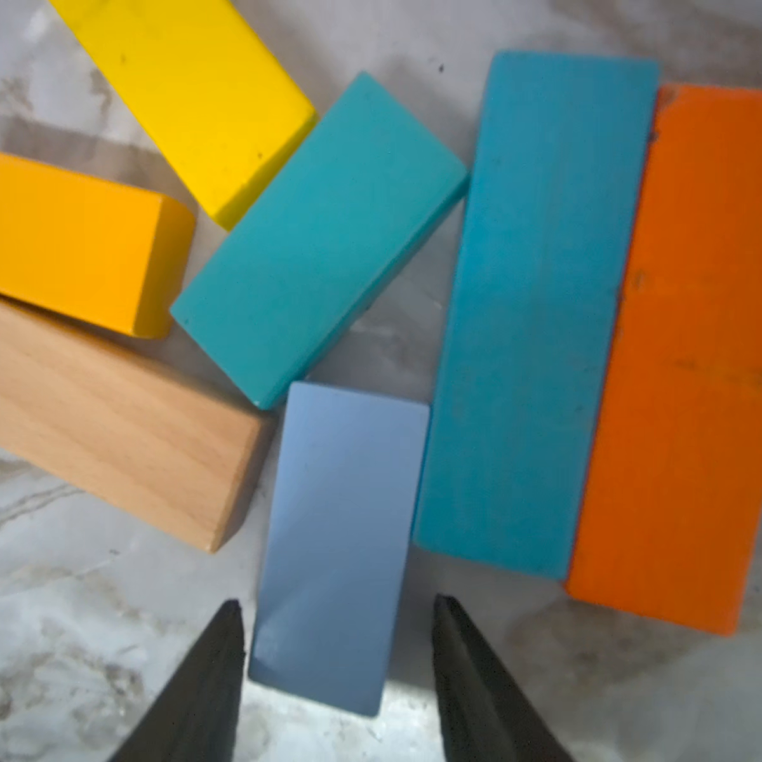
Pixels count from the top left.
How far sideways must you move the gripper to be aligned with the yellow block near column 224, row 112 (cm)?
Left by 2.4 cm
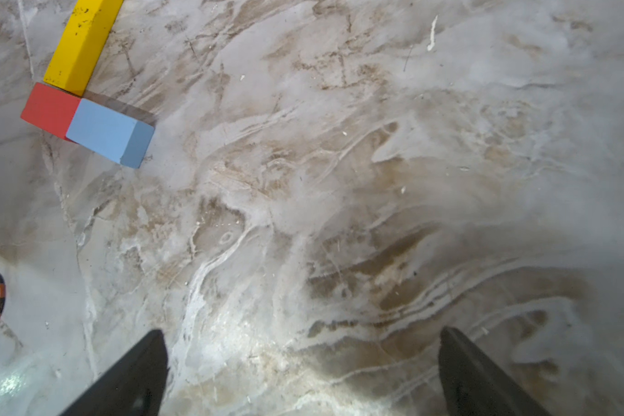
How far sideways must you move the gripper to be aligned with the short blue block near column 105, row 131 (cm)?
Left by 13.1 cm
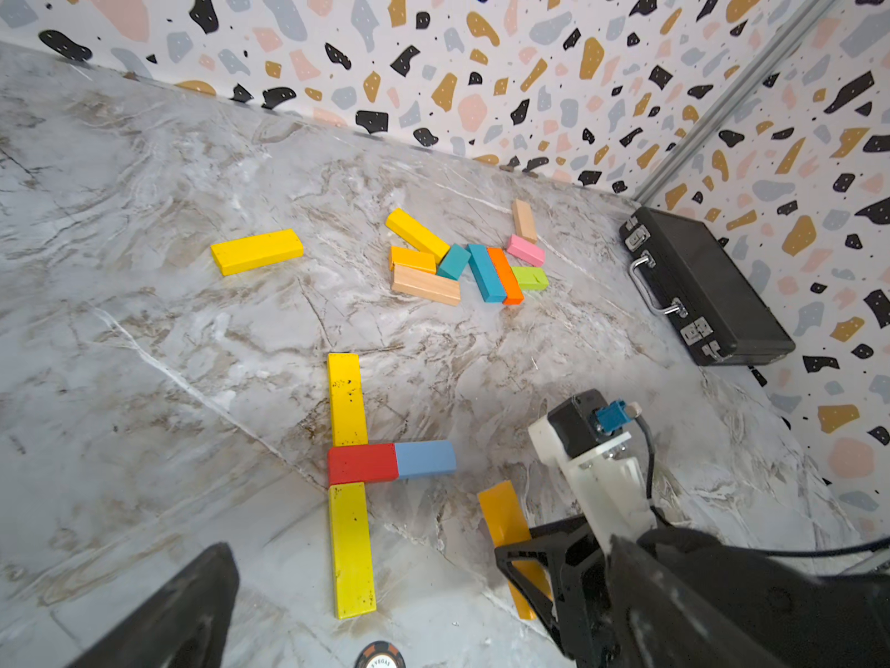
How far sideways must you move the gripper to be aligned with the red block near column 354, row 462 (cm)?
Left by 5.6 cm
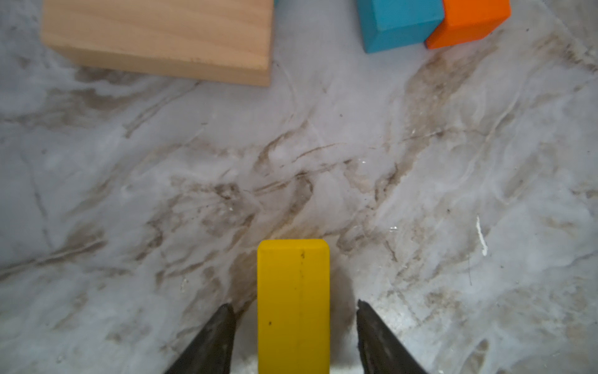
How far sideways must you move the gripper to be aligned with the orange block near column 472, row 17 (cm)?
Right by 7.3 cm
